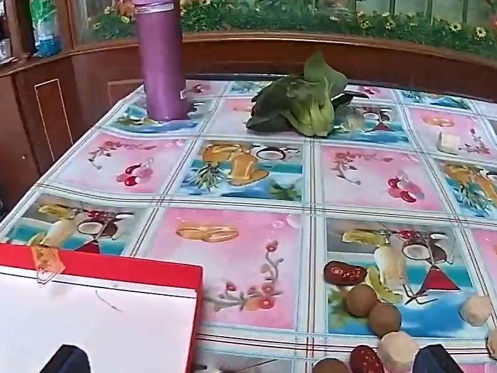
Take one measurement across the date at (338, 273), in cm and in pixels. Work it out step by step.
Real size ≈ 3.2 cm
Edge pixels: (323, 270), (365, 278)
Apparent size = sqrt((365 - 323)^2 + (278 - 270)^2) = 43 px
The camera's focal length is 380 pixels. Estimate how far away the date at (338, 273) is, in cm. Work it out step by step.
Depth = focal length * real size / apparent size = 380 * 3.2 / 43 = 28.3 cm
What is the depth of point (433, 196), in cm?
37.0
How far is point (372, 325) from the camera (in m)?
0.236
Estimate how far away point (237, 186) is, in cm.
38.5
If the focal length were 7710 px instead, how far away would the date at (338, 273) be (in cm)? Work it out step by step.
Depth = focal length * real size / apparent size = 7710 * 3.2 / 43 = 573.8 cm
